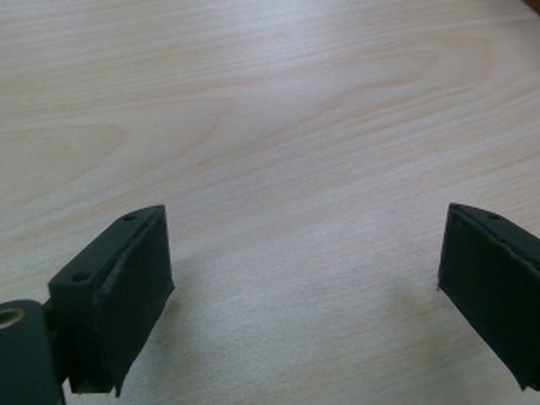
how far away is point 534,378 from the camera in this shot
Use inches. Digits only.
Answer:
2.6
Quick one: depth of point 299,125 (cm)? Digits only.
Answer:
14.3
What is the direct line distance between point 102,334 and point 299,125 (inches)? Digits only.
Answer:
4.1
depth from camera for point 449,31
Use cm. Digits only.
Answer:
17.5
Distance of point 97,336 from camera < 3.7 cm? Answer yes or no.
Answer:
No.
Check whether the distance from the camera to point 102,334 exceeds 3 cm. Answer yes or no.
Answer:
Yes.
